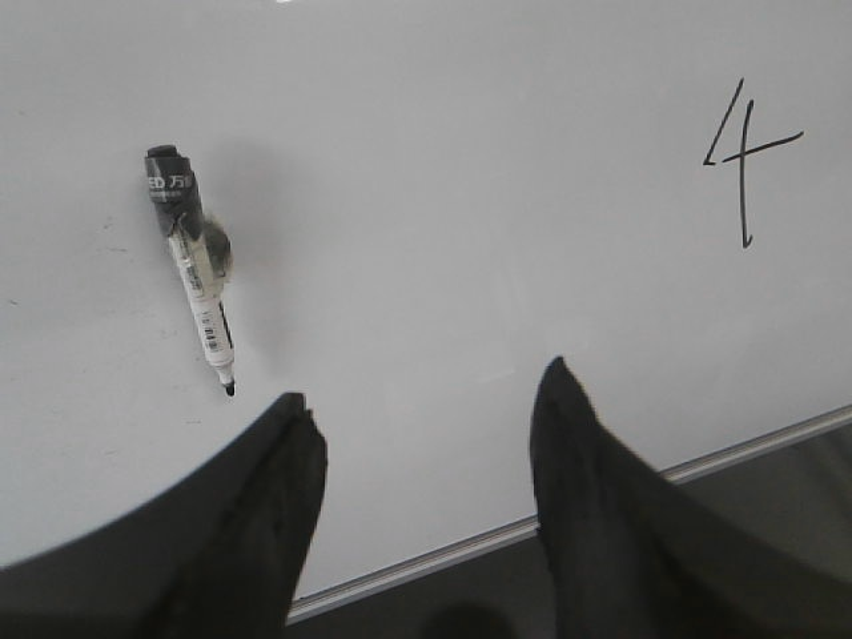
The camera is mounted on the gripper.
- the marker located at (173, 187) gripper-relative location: Left 11.1 cm, up 1.2 cm, forward 20.0 cm
